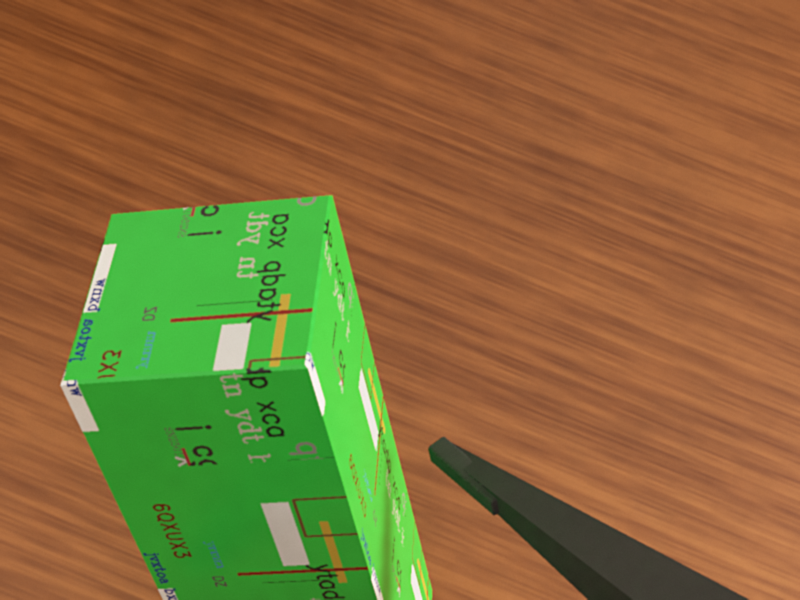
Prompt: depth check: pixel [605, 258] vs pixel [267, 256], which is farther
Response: pixel [605, 258]

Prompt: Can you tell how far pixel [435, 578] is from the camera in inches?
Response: 25.6

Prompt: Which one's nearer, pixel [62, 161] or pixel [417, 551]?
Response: pixel [417, 551]

